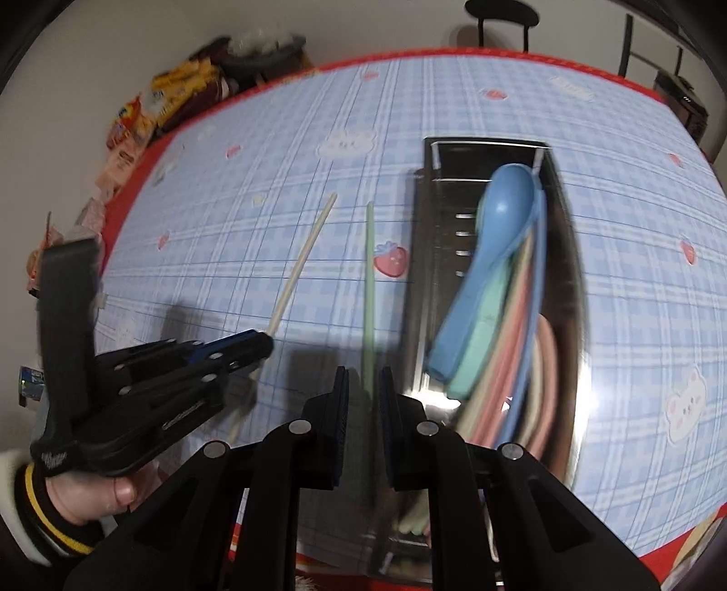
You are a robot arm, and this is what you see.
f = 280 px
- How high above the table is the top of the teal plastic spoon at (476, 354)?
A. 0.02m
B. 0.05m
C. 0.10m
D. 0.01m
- A
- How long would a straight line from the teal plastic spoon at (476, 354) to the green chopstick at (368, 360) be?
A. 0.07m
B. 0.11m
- A
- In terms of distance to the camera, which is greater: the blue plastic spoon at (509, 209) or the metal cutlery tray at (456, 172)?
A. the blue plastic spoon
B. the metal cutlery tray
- B
